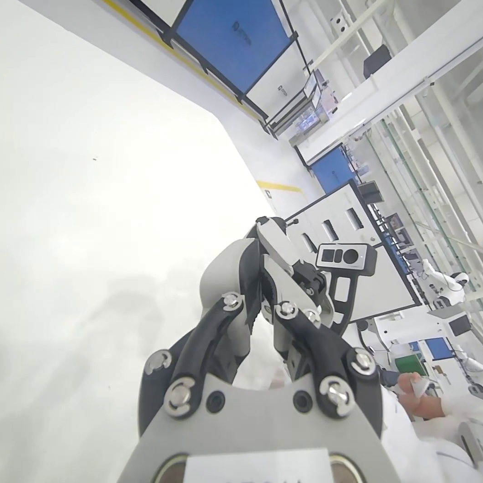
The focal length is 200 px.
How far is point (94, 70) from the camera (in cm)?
27.8
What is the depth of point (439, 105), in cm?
306.3
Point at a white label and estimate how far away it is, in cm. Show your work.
Location: (296, 465)
Edge pixels: (186, 465), (330, 465)
Size in pixels = 330 - 186 = 144 px
True size ≈ 3.3 cm
Depth = focal length * true size / size in pixels = 200 * 3.3 / 144 = 4.6 cm
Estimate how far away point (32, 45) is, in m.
0.219
